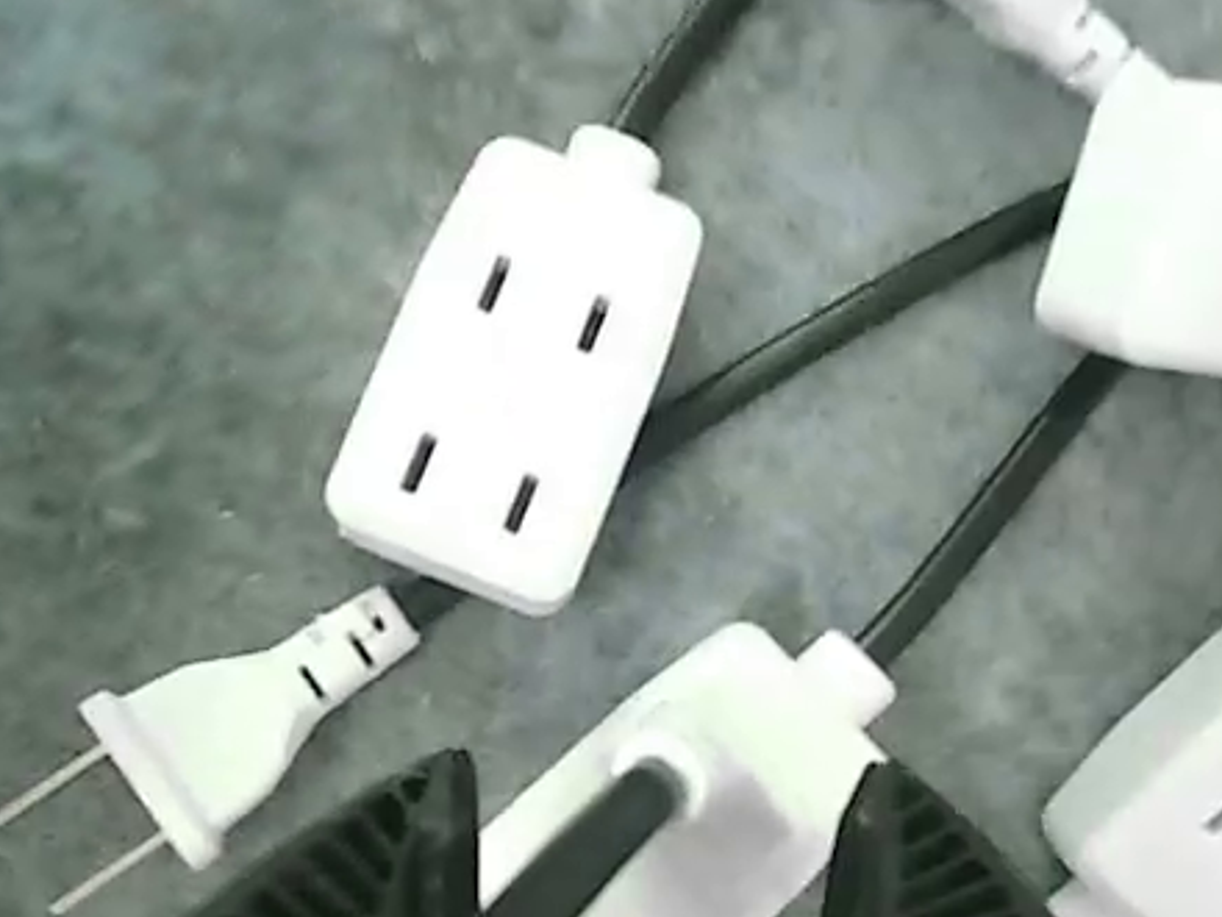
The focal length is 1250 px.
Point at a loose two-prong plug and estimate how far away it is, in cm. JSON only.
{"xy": [226, 737], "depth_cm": 14.9}
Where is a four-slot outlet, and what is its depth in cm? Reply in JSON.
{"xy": [512, 370], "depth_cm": 13.9}
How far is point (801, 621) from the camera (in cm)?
16.5
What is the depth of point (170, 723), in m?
0.148
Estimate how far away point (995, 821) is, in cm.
16.8
